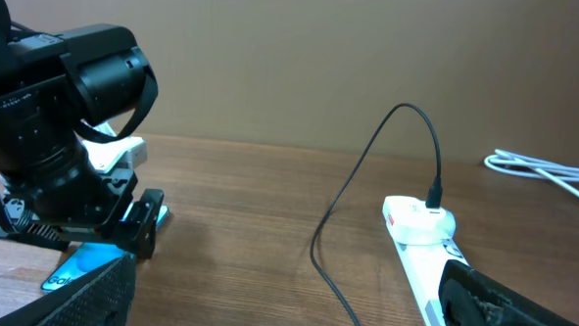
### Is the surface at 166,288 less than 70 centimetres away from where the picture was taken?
yes

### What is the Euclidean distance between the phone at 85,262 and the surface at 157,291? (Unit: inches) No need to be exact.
about 3 inches

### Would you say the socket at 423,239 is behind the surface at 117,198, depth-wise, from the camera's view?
yes

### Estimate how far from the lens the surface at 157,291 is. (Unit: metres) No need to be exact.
about 0.31 metres

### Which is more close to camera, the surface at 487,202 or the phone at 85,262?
the phone at 85,262

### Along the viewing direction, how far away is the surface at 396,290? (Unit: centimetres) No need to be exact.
about 33 centimetres

